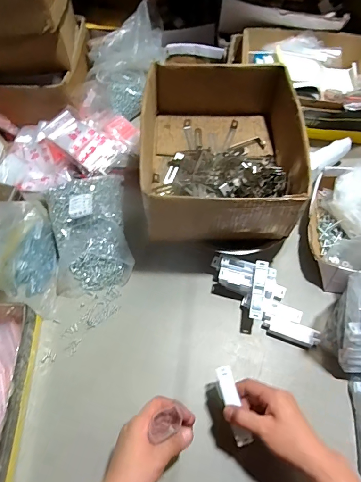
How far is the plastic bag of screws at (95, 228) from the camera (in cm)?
63.9
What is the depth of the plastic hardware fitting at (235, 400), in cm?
47.6
